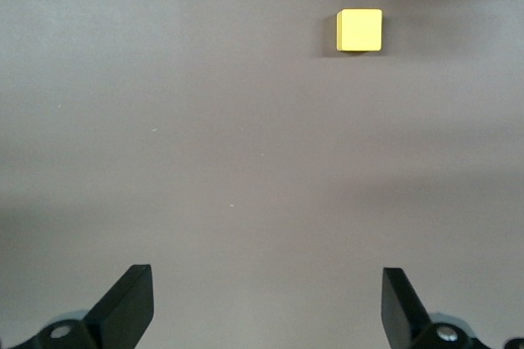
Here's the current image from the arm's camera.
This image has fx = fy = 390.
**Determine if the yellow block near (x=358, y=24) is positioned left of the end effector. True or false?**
False

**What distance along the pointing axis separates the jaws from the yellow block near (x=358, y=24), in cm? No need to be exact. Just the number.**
33

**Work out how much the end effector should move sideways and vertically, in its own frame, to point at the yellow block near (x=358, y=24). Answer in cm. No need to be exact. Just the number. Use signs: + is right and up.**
[9, 16]

